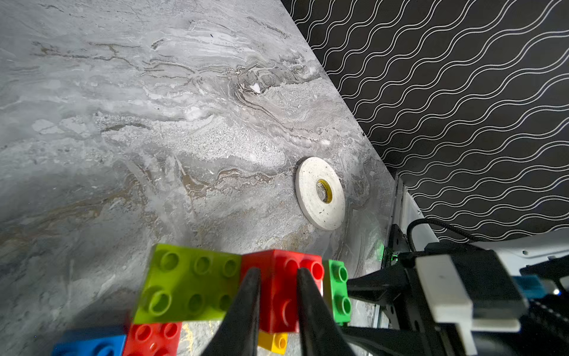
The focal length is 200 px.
How far away from the viewer does the red brick at x=277, y=305 sit?
[a] 8 centimeters
[b] 24 centimeters
[c] 39 centimeters
[d] 14 centimeters
=> a
What's the distance from my viewpoint to the green brick at x=338, y=289?
[a] 18 centimeters
[b] 13 centimeters
=> b
Can you tell how far the lime plate at x=187, y=283 is from the camera?
[a] 4 centimeters
[b] 20 centimeters
[c] 9 centimeters
=> c
Can you estimate how far pixel x=91, y=255 is from the green brick at x=338, y=289?
[a] 37 centimeters
[b] 18 centimeters
=> b
